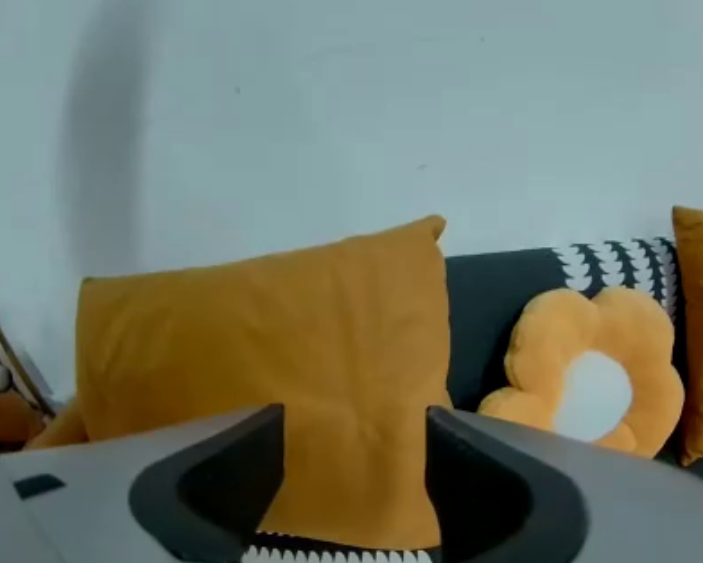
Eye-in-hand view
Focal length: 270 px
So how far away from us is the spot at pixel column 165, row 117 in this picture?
Roughly 12.5 inches.
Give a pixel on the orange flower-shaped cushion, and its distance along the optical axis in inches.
column 590, row 364, 9.9 inches
